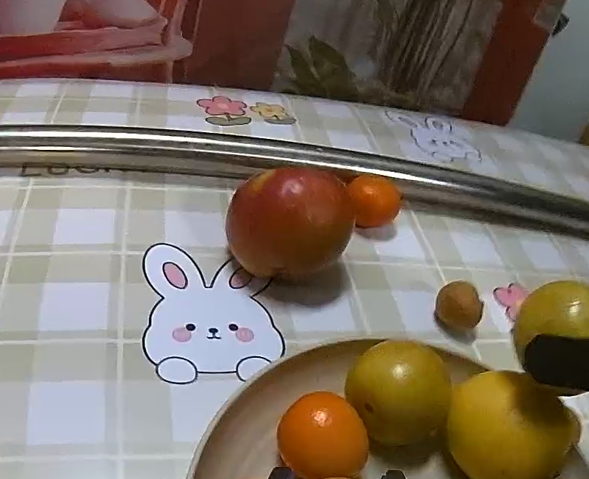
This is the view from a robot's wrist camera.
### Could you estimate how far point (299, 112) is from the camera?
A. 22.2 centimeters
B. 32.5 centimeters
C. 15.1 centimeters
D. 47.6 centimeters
D

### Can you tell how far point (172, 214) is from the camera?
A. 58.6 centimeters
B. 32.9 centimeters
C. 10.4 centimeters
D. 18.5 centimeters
B

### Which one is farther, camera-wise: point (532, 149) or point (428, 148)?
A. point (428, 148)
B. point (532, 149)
B

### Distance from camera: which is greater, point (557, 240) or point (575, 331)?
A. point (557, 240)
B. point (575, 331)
A

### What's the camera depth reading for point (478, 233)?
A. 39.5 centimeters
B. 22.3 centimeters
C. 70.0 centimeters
A

